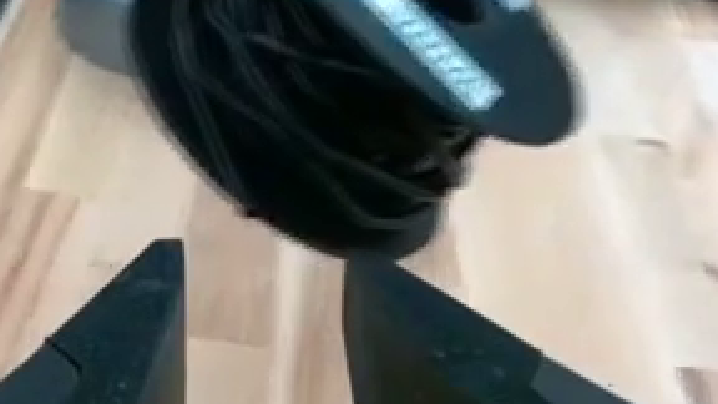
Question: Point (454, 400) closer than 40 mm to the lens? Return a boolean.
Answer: False

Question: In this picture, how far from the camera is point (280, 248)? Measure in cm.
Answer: 39.1

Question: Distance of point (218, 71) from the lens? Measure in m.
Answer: 0.113

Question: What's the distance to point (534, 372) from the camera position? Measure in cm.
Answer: 7.7

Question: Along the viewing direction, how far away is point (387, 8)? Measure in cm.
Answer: 11.0

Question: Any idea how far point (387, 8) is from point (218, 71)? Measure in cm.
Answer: 2.5

